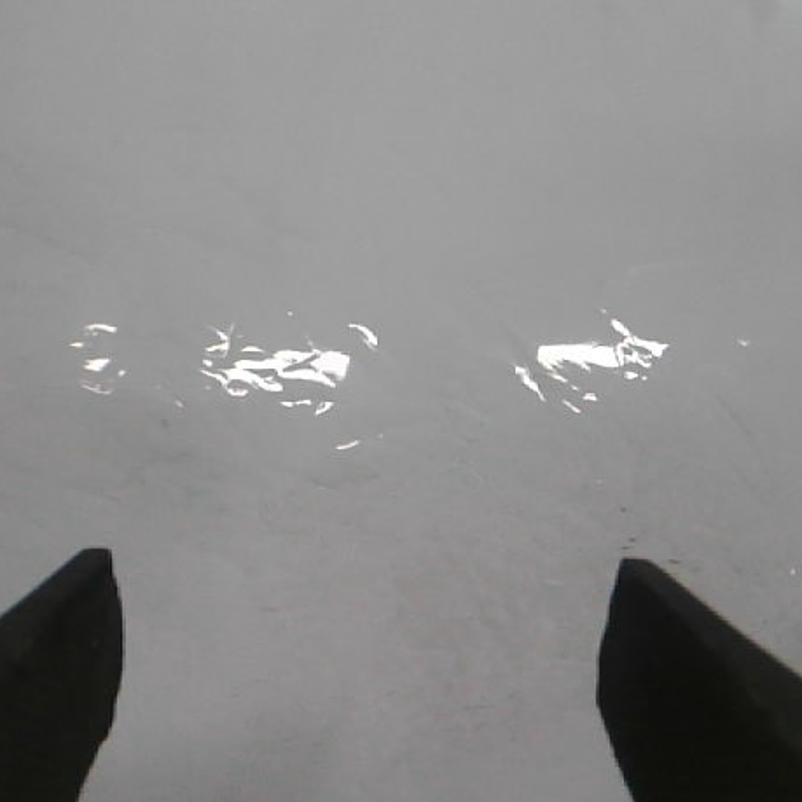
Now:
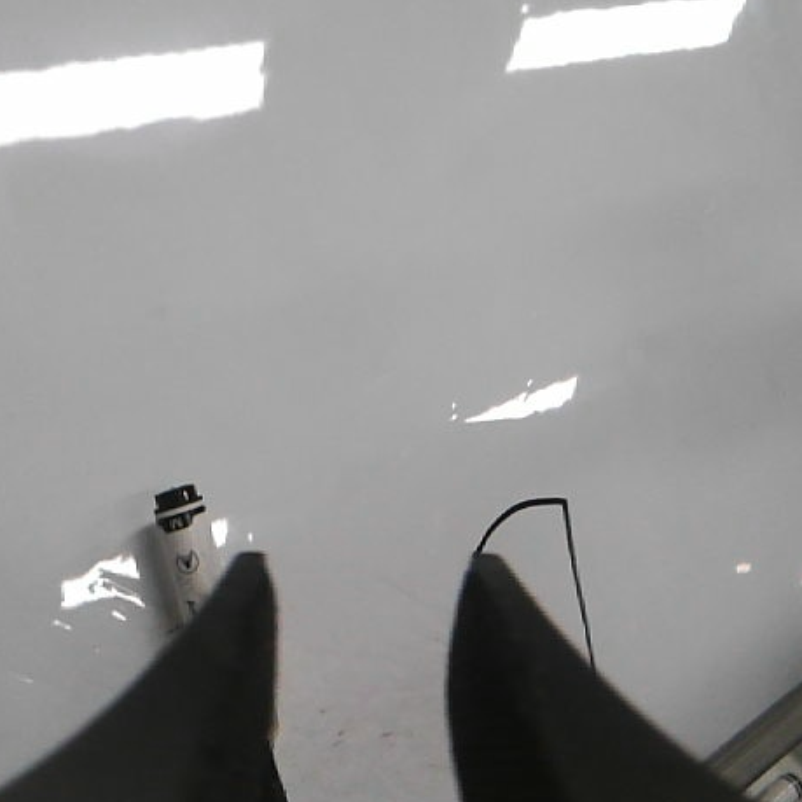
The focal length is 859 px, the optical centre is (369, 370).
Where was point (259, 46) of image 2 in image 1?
out of view
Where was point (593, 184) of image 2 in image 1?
out of view
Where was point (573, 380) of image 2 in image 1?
out of view
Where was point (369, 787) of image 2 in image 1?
hidden
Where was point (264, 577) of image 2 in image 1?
on the gripper
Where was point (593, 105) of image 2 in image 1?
out of view
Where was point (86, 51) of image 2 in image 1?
out of view
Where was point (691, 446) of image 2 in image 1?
out of view
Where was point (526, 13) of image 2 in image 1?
out of view
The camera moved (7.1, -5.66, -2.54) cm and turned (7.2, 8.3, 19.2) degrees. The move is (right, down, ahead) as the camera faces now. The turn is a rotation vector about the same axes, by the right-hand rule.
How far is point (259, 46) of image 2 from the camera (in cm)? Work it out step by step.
In image 1: out of view, so can't triangulate
Depth: about 31.7 cm
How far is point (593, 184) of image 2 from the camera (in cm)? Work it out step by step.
In image 1: out of view, so can't triangulate
Depth: about 38.9 cm
